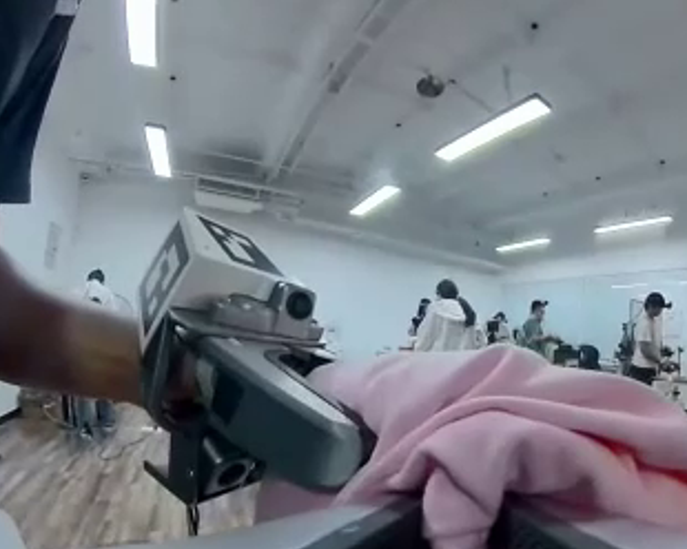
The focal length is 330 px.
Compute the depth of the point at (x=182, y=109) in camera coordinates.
~13.1 ft
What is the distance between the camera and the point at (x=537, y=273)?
~18.3 ft
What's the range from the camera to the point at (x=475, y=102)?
~11.2 ft
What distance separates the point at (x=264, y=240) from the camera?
~18.8 ft
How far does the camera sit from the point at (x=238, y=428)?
~0.4 ft
